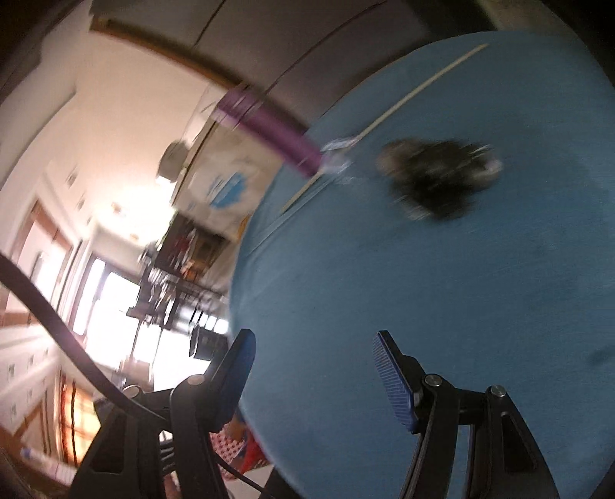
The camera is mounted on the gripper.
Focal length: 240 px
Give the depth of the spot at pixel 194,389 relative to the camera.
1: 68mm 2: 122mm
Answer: 1: 68mm
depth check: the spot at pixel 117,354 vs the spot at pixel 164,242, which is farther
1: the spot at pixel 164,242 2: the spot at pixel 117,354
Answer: 2: the spot at pixel 117,354
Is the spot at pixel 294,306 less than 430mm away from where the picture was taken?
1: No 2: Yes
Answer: 2: Yes
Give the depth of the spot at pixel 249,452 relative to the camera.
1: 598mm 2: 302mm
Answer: 2: 302mm
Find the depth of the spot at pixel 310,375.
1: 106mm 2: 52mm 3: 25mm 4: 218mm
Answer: 4: 218mm
